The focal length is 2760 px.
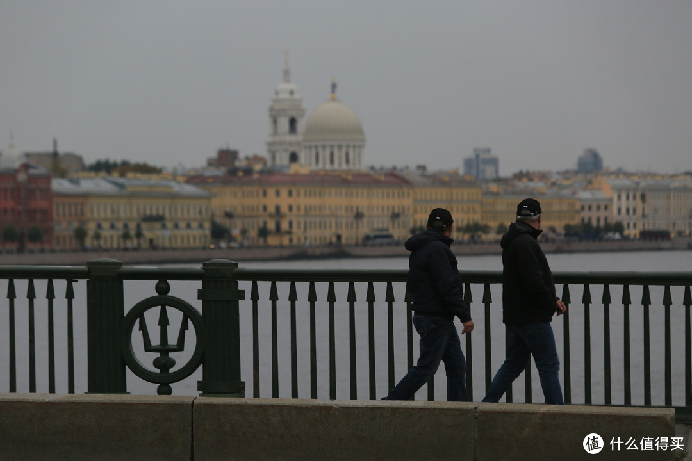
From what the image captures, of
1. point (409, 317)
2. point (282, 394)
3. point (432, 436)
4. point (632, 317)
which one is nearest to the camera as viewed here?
point (432, 436)

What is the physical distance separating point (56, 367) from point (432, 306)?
139 ft

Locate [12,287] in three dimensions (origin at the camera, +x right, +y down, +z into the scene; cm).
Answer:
(-142, 24, 1174)

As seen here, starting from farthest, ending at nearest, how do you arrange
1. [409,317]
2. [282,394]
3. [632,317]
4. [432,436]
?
[632,317]
[282,394]
[409,317]
[432,436]

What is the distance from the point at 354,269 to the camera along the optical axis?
11805mm

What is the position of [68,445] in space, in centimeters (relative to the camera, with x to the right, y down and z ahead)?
(-109, 84, 1084)

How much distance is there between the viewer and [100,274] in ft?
38.2

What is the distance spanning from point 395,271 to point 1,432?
189cm

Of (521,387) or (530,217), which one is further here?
(521,387)

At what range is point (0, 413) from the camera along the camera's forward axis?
1091 cm

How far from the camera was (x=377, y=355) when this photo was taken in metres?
54.2

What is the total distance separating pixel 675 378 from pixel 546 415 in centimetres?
3552

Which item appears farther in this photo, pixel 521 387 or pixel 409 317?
pixel 521 387

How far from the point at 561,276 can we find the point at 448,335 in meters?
0.54

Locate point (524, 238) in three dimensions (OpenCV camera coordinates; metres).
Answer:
(0.75, 0.03, 11.57)

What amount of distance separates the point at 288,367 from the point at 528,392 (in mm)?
40048

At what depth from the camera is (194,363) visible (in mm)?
11578

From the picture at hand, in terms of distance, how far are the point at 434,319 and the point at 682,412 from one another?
1.11 m

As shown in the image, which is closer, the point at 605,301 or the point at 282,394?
the point at 605,301

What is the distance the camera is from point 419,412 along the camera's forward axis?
1040 cm

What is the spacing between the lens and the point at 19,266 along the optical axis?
11.9 meters

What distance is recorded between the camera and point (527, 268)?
1147cm

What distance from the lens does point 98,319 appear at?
11.7 m
